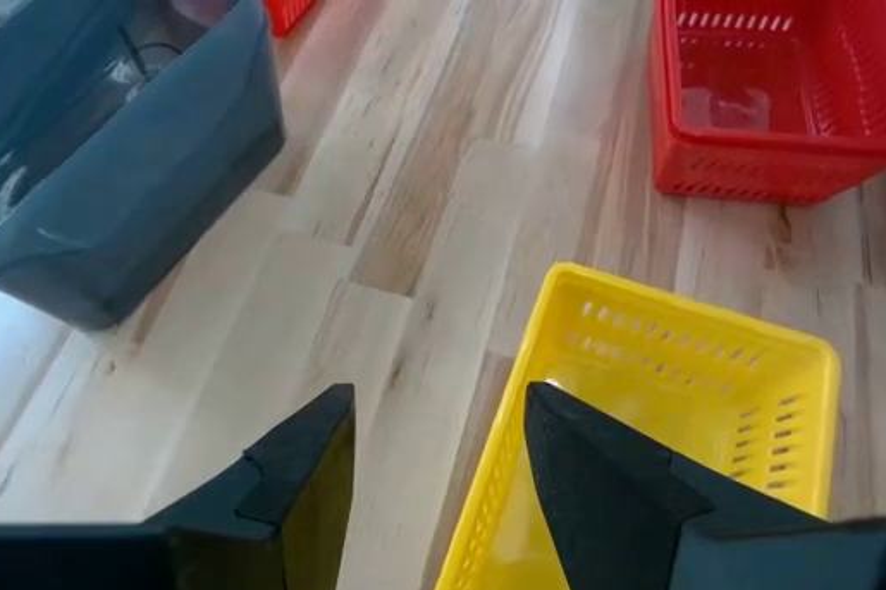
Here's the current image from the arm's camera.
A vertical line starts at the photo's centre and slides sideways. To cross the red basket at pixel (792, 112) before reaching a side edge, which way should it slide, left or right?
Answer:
right
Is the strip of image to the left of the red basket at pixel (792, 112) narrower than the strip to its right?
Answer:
no
